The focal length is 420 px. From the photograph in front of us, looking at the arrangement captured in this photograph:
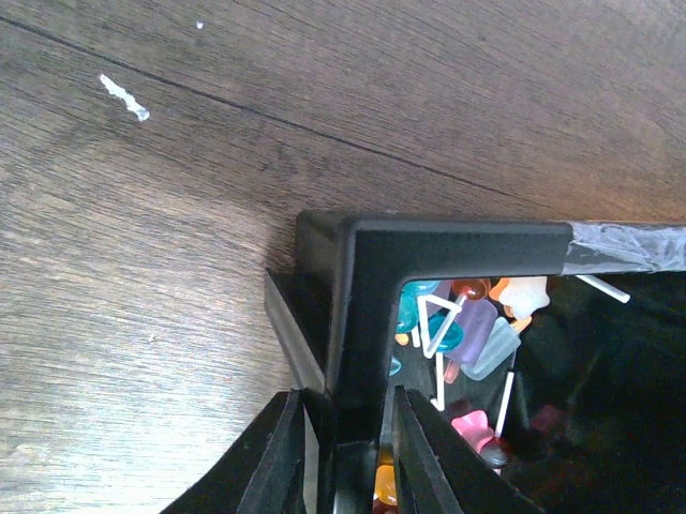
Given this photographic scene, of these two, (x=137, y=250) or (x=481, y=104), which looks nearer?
(x=137, y=250)

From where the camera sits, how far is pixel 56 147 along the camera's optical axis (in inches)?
4.42

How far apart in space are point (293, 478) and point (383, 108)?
0.364 feet

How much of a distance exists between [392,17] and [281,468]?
0.130 metres

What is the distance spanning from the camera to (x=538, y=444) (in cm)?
16.5

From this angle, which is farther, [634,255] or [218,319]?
[218,319]

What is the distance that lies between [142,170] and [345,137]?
2.46 inches

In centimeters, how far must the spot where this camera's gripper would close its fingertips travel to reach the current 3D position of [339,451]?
1.9

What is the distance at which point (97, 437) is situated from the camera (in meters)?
0.136

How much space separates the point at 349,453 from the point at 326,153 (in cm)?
9.2

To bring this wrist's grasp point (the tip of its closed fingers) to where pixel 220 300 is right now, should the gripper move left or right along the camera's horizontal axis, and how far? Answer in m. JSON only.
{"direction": "left", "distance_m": 0.042}

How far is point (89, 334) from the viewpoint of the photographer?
0.127 m

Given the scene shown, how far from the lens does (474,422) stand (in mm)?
172

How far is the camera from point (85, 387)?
0.131 m

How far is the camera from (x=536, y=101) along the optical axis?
0.511 feet

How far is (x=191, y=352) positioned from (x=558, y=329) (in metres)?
0.134

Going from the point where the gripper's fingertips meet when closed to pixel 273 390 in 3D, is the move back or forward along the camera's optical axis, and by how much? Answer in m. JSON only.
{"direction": "forward", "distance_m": 0.057}

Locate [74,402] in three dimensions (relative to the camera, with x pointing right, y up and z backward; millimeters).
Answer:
(-86, -45, -131)

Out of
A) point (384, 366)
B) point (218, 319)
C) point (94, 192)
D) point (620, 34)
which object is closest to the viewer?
point (384, 366)

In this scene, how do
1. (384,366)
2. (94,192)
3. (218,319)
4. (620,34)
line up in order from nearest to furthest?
(384,366) → (94,192) → (218,319) → (620,34)

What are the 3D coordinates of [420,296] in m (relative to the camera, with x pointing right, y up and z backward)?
(0.025, -0.012, -0.143)

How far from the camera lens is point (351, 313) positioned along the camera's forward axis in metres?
0.067

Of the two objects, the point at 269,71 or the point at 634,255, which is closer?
the point at 634,255

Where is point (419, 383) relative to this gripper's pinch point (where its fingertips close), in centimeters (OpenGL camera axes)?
(2.7, -1.2, -6.5)

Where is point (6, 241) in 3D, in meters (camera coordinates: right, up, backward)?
(-0.094, 0.005, -0.114)

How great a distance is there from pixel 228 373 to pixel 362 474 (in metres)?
0.078

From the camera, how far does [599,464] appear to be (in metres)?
0.142
